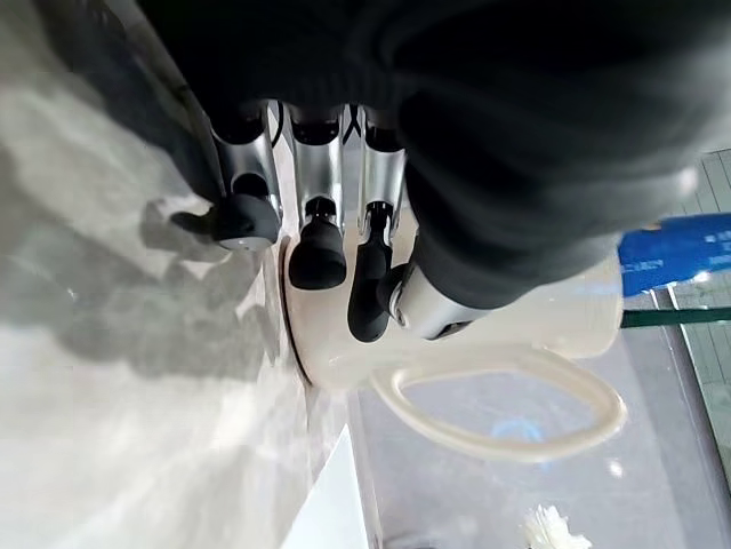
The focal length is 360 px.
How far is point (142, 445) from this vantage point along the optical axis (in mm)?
63

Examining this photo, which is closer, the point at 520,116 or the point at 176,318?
the point at 520,116

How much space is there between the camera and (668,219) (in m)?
0.339

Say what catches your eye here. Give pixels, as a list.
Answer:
- thin green handle [681, 311]
- blue paste tube [673, 251]
- cream cup [503, 344]

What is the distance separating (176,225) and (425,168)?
0.059 m

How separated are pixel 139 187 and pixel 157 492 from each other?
59 millimetres

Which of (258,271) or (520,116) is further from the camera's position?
(258,271)

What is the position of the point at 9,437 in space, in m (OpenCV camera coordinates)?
(-0.043, 0.017, 0.042)

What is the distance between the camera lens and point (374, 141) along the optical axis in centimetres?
11.0

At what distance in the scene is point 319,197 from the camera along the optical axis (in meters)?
0.133

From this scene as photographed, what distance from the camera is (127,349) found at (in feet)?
0.207

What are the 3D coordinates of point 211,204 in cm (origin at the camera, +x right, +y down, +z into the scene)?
(-4.6, -2.6, 10.2)

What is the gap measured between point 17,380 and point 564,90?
78 mm

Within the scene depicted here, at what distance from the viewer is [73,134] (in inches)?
2.24

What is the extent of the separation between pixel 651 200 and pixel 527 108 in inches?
0.98

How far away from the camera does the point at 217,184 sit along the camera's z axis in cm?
10.7

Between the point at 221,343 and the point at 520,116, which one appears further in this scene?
the point at 221,343

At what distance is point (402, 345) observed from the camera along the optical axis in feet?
0.557
